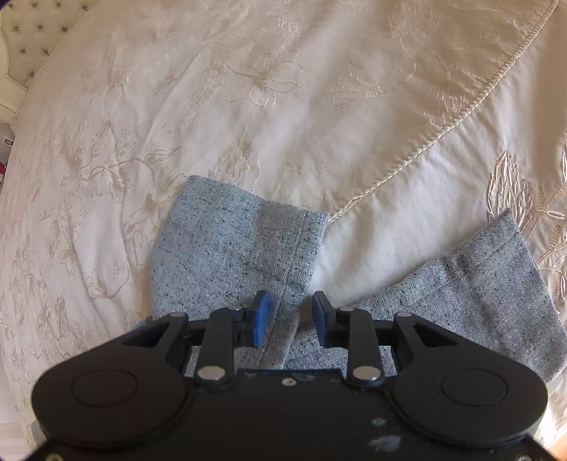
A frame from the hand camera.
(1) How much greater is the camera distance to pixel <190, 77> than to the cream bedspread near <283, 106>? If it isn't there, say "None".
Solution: roughly 5.2 cm
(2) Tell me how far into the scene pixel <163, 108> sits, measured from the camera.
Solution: roughly 25.6 cm
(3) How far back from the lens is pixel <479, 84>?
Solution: roughly 13.6 cm
